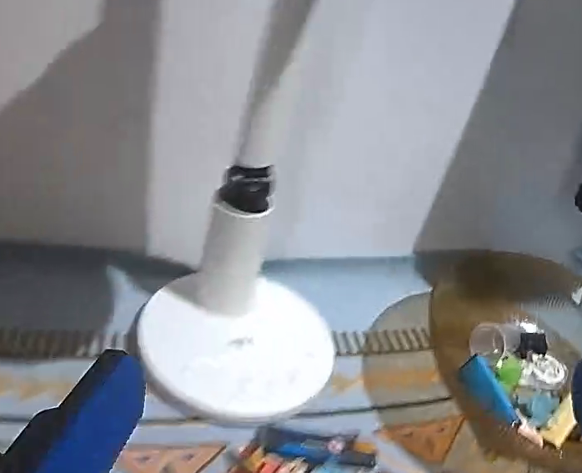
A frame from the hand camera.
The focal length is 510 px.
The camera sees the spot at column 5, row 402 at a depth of 0.308 m.
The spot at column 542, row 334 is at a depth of 0.445 m.
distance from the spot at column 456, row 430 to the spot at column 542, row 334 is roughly 0.139 m
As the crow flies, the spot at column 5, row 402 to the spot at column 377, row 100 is 0.380 m.
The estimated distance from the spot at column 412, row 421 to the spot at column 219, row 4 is 0.354 m.
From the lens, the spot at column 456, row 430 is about 0.383 m away.
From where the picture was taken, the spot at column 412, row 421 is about 0.384 m away.
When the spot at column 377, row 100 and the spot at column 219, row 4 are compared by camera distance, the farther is the spot at column 377, row 100.
